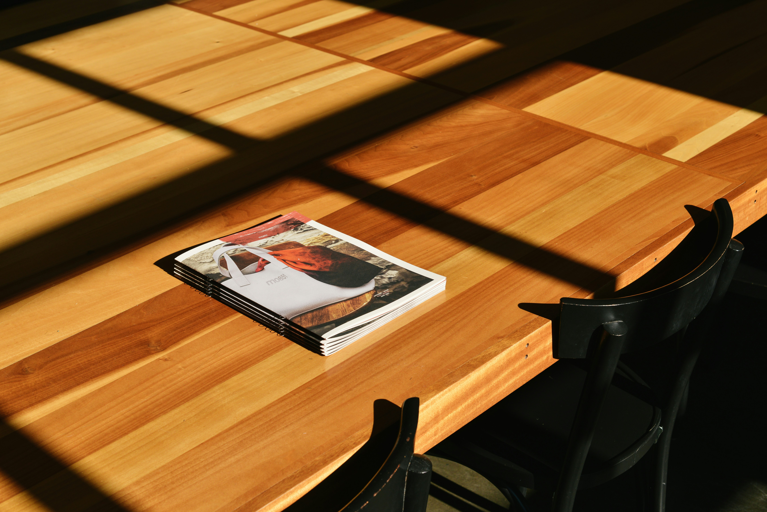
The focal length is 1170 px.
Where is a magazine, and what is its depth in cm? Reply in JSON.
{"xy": [307, 281], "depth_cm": 147.5}
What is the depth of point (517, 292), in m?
1.505
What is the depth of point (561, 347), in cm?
144.5
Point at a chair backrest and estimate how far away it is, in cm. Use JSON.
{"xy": [659, 294], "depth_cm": 141.4}
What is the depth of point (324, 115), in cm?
195.8
